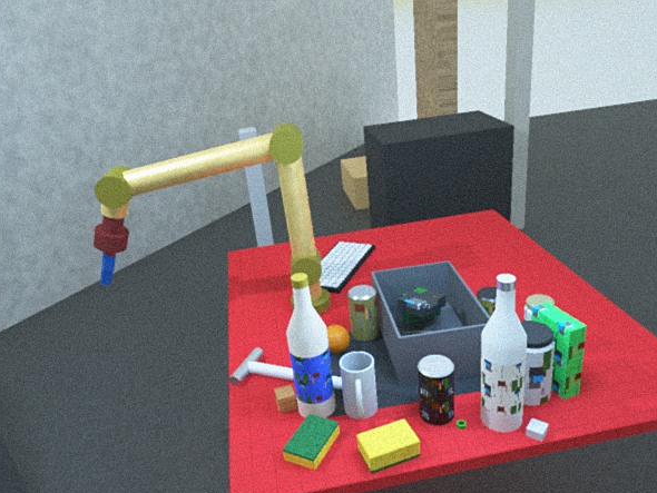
Q1. Is the box near (x=564, y=348) nearer than 56 cm to the camera or not?
A1. Nope

Q2. I'd like the distance from the camera to the bottle near (x=310, y=354). I need it in cm.
A2. 104.1

Q3. Tell me the distance between the mug near (x=359, y=385) and the keyboard near (x=343, y=264). I need it in cm.
A3. 68.0

Q4. How far into the scene is the mug near (x=359, y=385), counting from the camera? I need it in cm.
A4. 103.8

